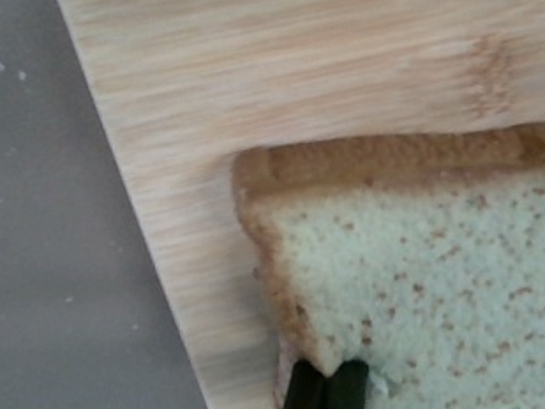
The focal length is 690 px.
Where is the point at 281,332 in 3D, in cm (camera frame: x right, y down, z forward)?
(0.2, 2.8, 15.3)

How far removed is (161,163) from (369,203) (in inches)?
1.74

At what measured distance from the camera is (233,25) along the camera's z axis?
0.133 metres

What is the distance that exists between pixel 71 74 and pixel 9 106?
0.049 ft

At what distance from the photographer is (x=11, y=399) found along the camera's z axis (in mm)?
192

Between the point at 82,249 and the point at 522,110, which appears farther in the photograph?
the point at 82,249

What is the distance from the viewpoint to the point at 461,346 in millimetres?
152

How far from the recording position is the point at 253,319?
167mm

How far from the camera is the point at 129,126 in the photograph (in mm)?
142

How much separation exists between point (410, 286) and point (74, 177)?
0.259 ft

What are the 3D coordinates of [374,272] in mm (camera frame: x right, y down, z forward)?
(21, 14, 142)

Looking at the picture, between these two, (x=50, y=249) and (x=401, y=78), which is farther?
(x=50, y=249)

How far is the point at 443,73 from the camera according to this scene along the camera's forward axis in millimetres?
139

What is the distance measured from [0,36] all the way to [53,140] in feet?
0.080

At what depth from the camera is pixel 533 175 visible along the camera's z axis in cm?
13.2

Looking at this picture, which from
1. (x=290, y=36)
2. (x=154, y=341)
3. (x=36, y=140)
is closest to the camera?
(x=290, y=36)

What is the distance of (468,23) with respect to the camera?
0.440ft

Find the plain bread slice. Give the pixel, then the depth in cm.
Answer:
(517, 295), 14.6 cm
